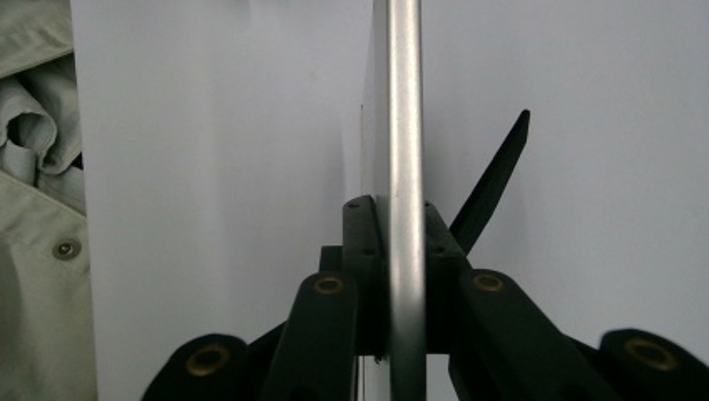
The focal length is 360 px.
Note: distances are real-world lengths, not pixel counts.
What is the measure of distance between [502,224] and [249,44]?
0.221 m

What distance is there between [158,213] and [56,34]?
0.217 m

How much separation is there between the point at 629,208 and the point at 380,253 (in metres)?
0.266

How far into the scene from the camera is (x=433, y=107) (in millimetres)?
260

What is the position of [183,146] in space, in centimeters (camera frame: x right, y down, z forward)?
(-12.0, -3.8, 25.4)

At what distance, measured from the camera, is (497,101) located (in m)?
0.262

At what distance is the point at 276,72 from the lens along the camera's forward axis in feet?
0.848

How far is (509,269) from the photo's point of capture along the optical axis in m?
0.257

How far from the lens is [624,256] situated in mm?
260

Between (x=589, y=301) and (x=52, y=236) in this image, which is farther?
(x=52, y=236)

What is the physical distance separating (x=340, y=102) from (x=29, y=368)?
0.318 metres

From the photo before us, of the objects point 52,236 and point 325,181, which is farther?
point 52,236

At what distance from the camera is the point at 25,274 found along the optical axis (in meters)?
0.294

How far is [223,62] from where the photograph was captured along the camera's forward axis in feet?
0.844

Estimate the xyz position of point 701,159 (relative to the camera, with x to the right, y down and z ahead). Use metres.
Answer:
(0.254, -0.030, 0.265)

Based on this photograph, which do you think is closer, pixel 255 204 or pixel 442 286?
pixel 442 286

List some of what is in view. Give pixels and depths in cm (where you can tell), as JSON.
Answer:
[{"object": "black prop leg", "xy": [497, 176]}, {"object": "pale sleeve", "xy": [34, 167], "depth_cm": 30.9}]

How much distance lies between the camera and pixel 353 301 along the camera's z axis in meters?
0.066
